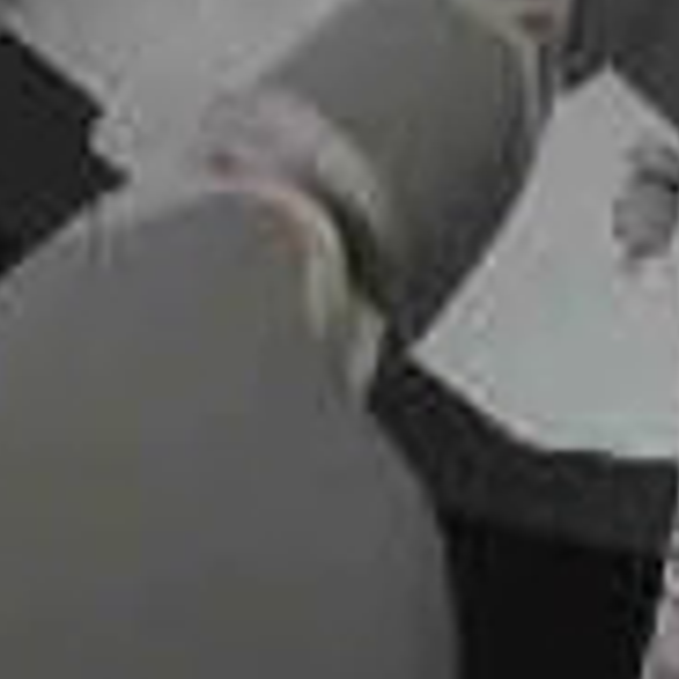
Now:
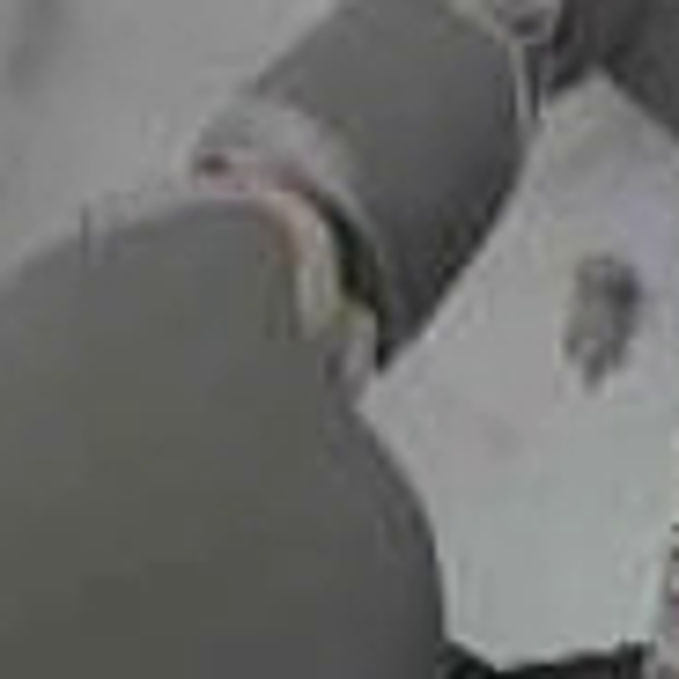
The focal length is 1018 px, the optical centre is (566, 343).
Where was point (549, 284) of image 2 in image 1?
[604, 164]
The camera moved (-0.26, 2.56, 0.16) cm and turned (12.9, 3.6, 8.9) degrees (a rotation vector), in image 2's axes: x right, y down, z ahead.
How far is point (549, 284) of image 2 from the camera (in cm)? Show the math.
Same point in image 1: (604, 164)
Lens distortion: too large to triangulate
Estimated depth ~ 21.6 cm
